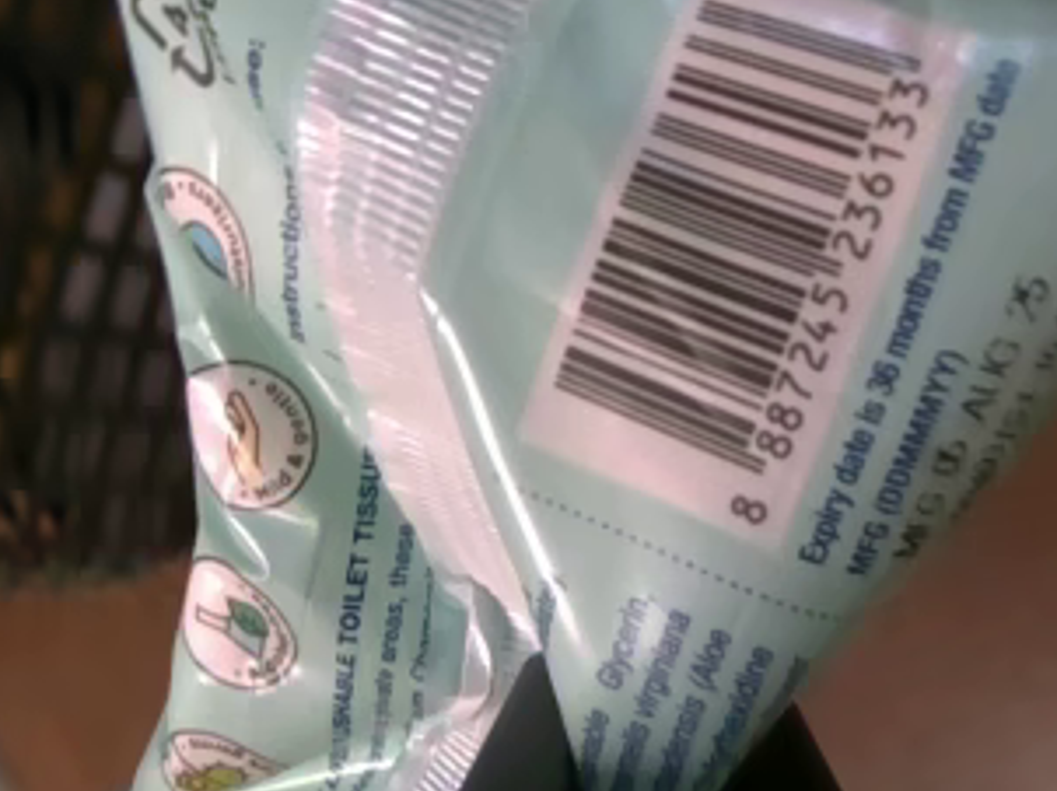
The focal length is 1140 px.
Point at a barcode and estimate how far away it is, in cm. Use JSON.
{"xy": [785, 138], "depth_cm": 6.1}
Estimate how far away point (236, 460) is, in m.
0.10
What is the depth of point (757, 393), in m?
0.06
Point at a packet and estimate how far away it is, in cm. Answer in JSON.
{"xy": [792, 68], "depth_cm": 6.1}
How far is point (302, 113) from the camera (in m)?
0.07
